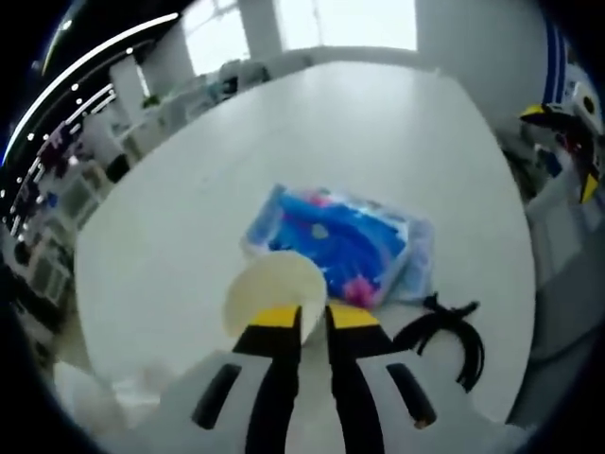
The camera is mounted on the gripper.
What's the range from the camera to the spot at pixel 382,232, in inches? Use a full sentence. The distance between the lens and the spot at pixel 382,232 is 6.9 inches.
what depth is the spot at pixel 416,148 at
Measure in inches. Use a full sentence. Measured from the camera, the spot at pixel 416,148 is 13.7 inches away.
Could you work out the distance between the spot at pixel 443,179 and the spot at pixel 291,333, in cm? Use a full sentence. The spot at pixel 291,333 lies at a distance from the spot at pixel 443,179 of about 33.5 centimetres.
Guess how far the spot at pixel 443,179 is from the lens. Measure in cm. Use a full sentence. Relative to the camera, the spot at pixel 443,179 sits at a depth of 28.4 centimetres.
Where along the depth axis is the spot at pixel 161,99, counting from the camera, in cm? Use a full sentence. In this image, the depth of the spot at pixel 161,99 is roughly 198.2 centimetres.
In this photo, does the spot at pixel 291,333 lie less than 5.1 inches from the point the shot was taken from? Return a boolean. True
